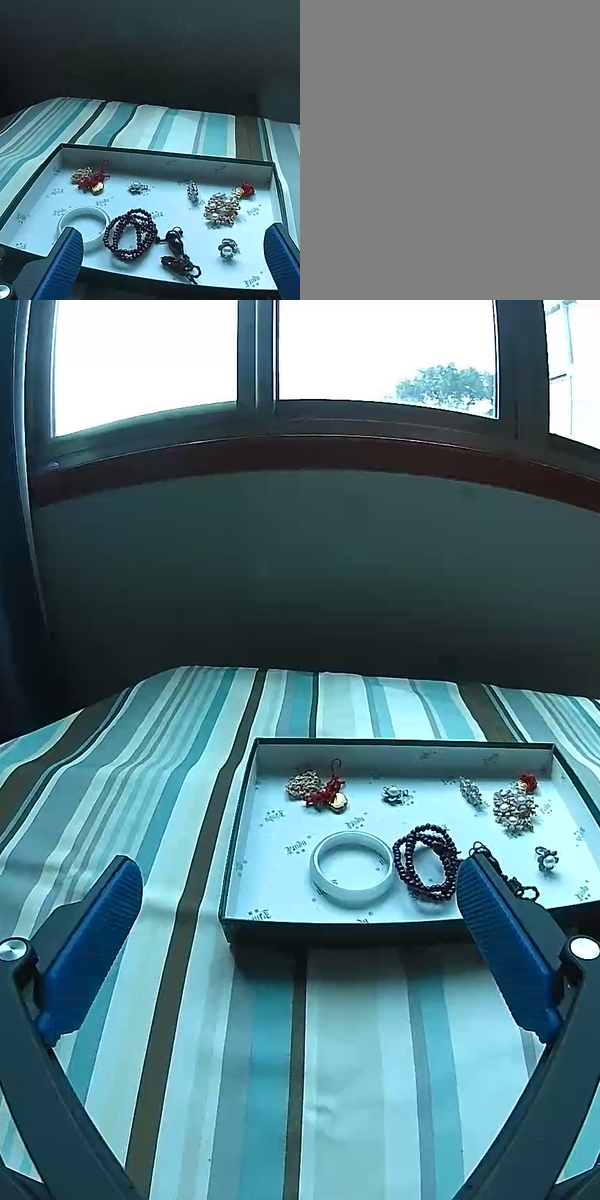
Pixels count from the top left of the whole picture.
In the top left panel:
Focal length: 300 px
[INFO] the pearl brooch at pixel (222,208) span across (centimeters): 4
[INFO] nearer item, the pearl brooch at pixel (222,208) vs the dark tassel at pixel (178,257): dark tassel
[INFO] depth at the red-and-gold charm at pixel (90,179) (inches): 17
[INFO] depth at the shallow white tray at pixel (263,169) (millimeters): 416
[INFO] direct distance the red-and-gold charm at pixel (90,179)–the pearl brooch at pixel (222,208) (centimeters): 19
